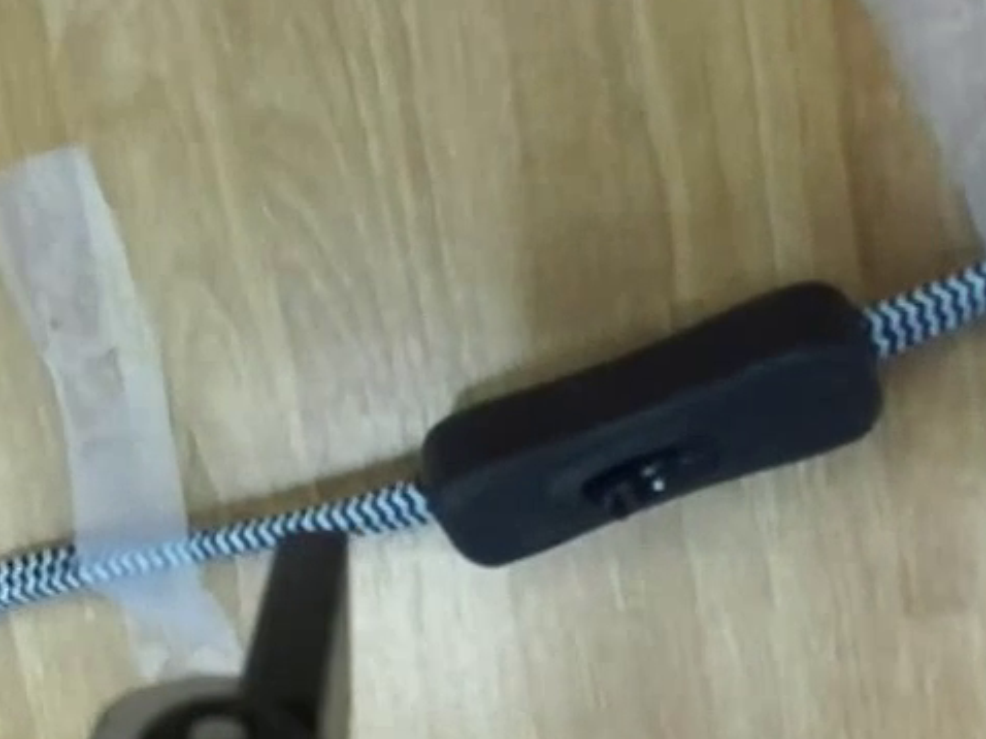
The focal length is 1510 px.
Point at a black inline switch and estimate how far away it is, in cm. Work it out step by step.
Pixel: (731, 401)
Endpoints: (431, 501), (871, 346)
Size in the image = sqrt((871 - 431)^2 + (501 - 346)^2) = 467 px
Actual size: about 5.6 cm
Distance from the camera = focal length * actual size / size in the image = 1510 * 5.6 / 467 = 18.1 cm
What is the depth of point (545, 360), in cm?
20.4
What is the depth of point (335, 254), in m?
0.20
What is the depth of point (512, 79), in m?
0.20
